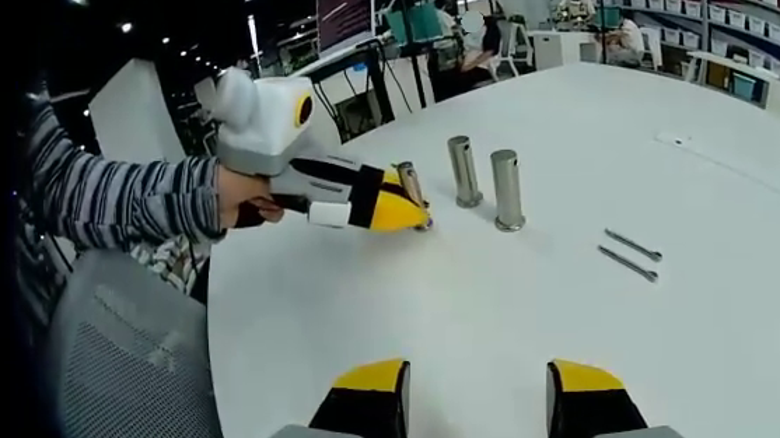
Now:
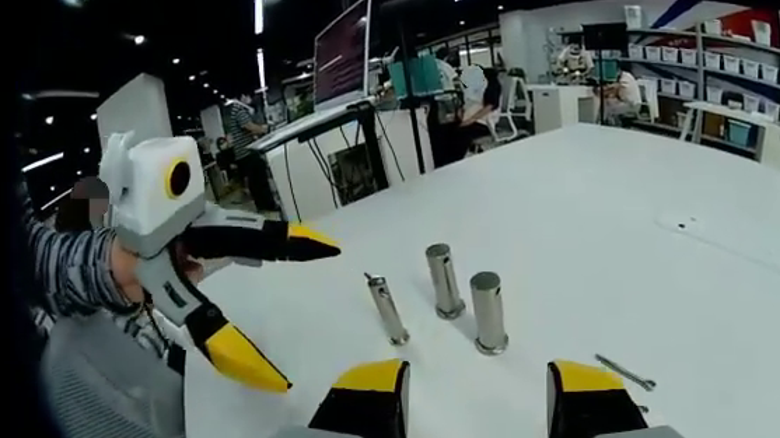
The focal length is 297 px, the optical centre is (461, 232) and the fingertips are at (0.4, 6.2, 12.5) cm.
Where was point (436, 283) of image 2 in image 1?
[457, 173]
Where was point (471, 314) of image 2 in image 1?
[489, 198]
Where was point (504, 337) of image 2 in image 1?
[522, 218]
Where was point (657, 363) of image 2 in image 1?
[662, 240]
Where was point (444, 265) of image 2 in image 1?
[464, 152]
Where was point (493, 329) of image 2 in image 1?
[511, 205]
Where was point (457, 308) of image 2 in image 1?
[475, 198]
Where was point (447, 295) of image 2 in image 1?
[467, 184]
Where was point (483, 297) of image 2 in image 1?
[502, 168]
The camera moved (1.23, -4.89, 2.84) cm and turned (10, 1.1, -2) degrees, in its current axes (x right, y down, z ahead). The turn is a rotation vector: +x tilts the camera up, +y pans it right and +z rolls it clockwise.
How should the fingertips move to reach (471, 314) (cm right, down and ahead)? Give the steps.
Same point in image 1: (489, 198)
Lens distortion: small
Without the rotation = (489, 198) rotated by (-10, -1.1, 2) degrees = (483, 251)
Parallax in y = 251 - 314 = -63 px
Pixels from centre = 251 - 232 = 19 px
Depth = (focal length * move down - pixels from centre * move ahead) / parallax = (297 * (-4.89) - 19 * 2.84) / (-63) = (-1452.33 - 53.96) / (-63) = -1506.29 / (-63) = 23.9 cm
Right of the camera ≈ 0.8 cm
Down from the camera ≈ 6.8 cm
From the fingertips = (right, down, depth) - fingertips = (0.8, 6.8, 23.9) - (0.4, 6.2, 12.5) = (0.4, 0.6, 11.4) cm
Would closing now pinch that exact spot? no
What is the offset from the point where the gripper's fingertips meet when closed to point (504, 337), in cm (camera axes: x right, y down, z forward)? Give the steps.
Same point in image 1: (522, 218)
Lens distortion: too large to triangulate
Depth by eye ≈ 21.2 cm
Right of the camera ≈ 3.3 cm
Down from the camera ≈ 7.9 cm
From the fingertips = (right, down, depth) - fingertips = (3.3, 7.9, 21.2) - (0.4, 6.2, 12.5) = (2.9, 1.7, 8.7) cm
Would closing now pinch that exact spot? no
